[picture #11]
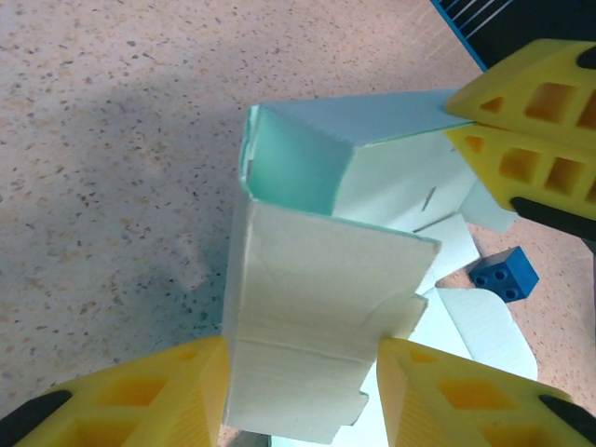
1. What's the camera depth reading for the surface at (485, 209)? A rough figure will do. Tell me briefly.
Approximately 21 centimetres.
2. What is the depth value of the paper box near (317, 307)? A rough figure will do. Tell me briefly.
Looks like 9 centimetres.
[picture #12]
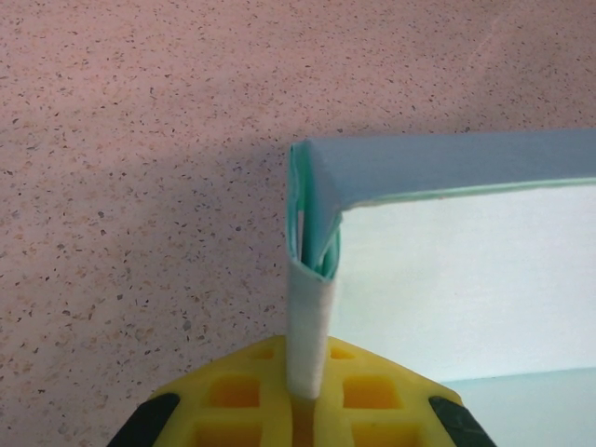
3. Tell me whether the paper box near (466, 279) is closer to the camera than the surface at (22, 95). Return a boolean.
True
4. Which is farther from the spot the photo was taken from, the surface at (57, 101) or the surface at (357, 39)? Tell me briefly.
Probably the surface at (357, 39).
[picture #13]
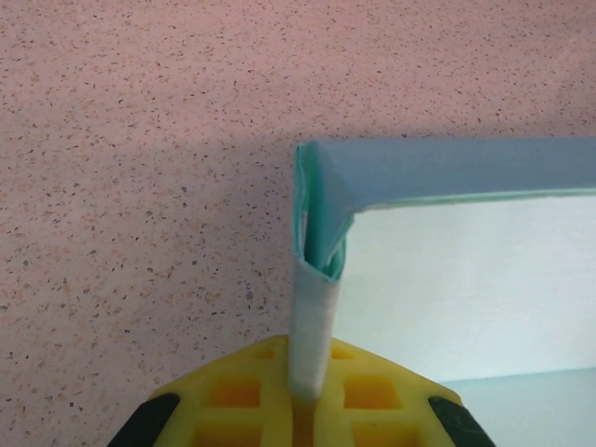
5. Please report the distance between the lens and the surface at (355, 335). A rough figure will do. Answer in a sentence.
It's 12 centimetres away.
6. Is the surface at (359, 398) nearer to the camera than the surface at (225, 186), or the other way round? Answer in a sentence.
The surface at (359, 398) is nearer the lens.
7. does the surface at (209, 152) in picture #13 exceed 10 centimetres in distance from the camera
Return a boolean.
True
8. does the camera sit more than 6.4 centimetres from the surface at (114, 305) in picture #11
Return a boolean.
True
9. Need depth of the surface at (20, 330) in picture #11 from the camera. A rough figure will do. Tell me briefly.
Somewhere near 12 centimetres.
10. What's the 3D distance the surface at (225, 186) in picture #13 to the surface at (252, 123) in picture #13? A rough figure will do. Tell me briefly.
Looks like 6 centimetres.
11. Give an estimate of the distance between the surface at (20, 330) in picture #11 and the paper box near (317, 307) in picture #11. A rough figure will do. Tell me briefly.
About 11 centimetres, straight-line.
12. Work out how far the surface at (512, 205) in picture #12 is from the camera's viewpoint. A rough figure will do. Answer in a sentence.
That's 9 centimetres.
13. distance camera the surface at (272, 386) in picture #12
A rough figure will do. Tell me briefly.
About 7 centimetres.
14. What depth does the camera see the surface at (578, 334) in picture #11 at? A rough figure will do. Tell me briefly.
Somewhere near 37 centimetres.
